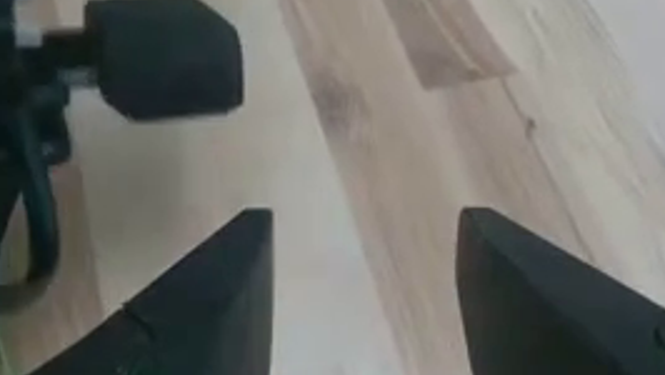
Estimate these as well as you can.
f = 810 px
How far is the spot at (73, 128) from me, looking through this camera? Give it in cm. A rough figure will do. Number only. 29
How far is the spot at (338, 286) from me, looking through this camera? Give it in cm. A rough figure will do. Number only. 27
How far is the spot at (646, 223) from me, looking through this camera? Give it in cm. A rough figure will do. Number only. 30
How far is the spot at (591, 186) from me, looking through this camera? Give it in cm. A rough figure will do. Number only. 30
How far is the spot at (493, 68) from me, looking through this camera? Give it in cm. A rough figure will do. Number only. 32
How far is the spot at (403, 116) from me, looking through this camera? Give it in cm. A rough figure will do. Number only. 31
